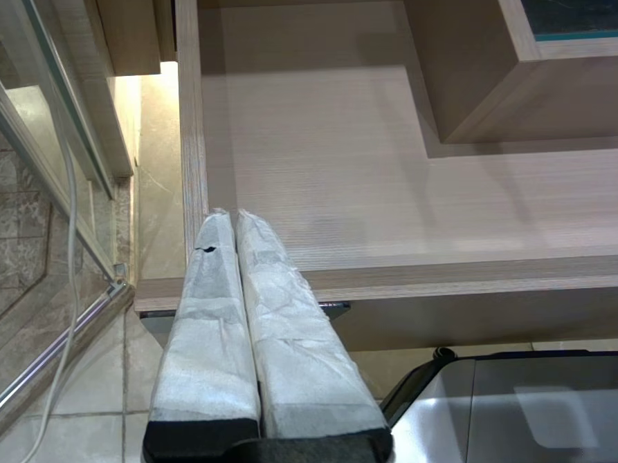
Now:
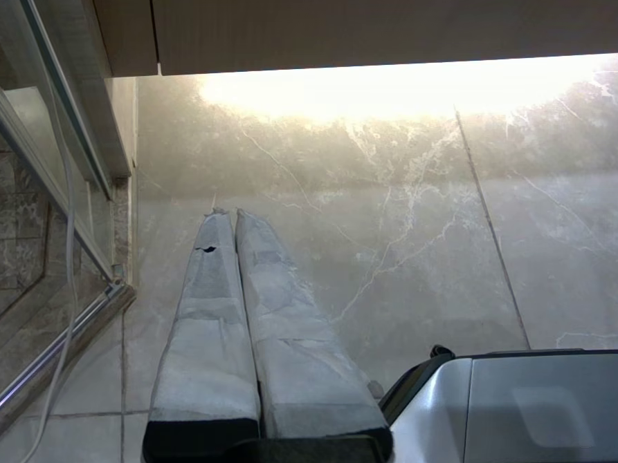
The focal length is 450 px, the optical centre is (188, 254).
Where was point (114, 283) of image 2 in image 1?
[116, 283]
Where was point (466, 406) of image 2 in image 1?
[468, 407]
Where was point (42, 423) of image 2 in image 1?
[43, 423]
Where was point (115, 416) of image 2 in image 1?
[116, 416]
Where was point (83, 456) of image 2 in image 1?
[84, 455]
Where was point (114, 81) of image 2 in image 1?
[116, 80]
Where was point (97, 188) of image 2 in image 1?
[99, 187]
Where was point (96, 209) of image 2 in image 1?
[98, 208]
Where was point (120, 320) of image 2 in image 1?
[121, 320]
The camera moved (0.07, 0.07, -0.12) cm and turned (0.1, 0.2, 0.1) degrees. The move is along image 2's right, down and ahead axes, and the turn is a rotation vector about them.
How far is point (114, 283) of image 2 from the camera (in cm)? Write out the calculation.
In image 1: (116, 283)
Lens distortion: small
Without the rotation = (116, 283) rotated by (-0.1, -0.2, -0.1) degrees = (114, 284)
Disparity in y = 284 − 283 = 1 px, too small to triangulate
Depth ≈ 64.0 cm
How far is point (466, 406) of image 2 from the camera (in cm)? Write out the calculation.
In image 1: (468, 407)
Lens distortion: small
Without the rotation = (468, 407) rotated by (-0.1, -0.2, -0.1) degrees = (466, 407)
Disparity in y = 407 − 406 = 1 px, too small to triangulate
Depth ≈ 39.0 cm
